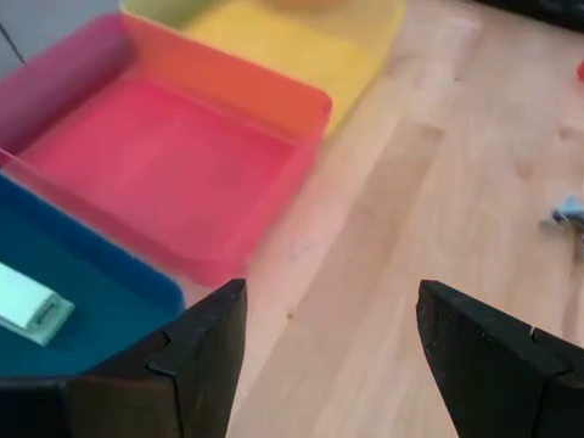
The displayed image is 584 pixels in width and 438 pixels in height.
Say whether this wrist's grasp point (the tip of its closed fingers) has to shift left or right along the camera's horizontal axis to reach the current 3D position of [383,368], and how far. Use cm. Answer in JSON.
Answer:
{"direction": "right", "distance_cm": 5.5}

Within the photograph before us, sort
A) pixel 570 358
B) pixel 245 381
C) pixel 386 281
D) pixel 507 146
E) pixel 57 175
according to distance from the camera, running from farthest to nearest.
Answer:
pixel 507 146
pixel 57 175
pixel 386 281
pixel 245 381
pixel 570 358

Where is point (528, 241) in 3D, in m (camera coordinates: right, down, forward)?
(0.207, 0.020, 0.342)

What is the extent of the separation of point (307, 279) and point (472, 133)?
0.814ft

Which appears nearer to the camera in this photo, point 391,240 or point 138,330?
point 138,330

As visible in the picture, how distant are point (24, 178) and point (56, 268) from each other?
0.072 m

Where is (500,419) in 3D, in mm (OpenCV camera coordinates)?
(37, 36, 70)

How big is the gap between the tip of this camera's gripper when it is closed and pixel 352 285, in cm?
20.8

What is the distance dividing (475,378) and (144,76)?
1.468 feet

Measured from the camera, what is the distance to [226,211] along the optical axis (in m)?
0.345

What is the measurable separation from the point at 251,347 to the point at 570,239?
0.958 feet

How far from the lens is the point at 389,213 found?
1.157ft

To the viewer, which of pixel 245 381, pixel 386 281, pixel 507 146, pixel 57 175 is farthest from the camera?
pixel 507 146

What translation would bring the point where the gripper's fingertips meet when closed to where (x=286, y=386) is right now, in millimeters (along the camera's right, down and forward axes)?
(-14, 94, 158)

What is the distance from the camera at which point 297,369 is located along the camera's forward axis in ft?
0.898

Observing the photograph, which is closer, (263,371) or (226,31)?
(263,371)

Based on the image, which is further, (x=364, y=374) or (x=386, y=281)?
(x=386, y=281)

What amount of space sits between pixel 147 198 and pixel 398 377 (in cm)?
25.1

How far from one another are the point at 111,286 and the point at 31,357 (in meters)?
0.068

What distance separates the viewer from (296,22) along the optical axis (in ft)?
1.681

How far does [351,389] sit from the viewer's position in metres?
0.267

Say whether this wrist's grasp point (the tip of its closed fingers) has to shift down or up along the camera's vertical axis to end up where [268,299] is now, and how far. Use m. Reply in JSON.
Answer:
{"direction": "down", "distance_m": 0.042}

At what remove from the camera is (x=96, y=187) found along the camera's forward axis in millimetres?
352

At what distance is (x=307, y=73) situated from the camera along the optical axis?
0.457 m

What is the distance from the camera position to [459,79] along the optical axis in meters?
0.465

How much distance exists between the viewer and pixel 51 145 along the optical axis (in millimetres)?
376

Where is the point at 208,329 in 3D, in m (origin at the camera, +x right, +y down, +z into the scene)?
(-0.016, 0.021, 0.075)
